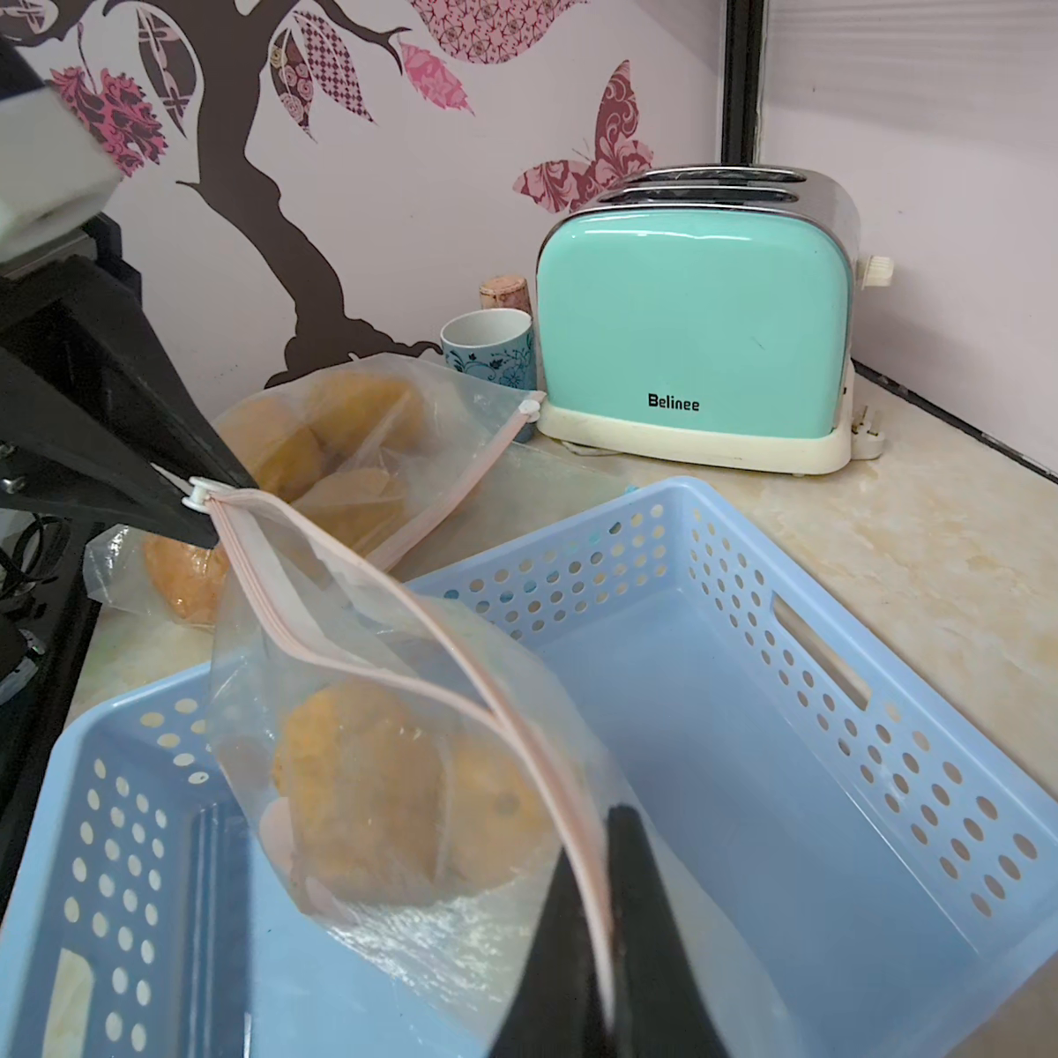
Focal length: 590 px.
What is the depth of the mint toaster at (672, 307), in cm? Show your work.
Physical size: about 24.0 cm
Edges: (537, 293), (850, 327)
Size in the image = sqrt((850 - 537)^2 + (327 - 293)^2) = 315 px
Distance from the camera = focal length * physical size / size in the image = 590 * 24.0 / 315 = 45.0 cm
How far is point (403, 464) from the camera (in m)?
0.40
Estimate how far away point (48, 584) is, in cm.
44.6
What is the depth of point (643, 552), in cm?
37.7
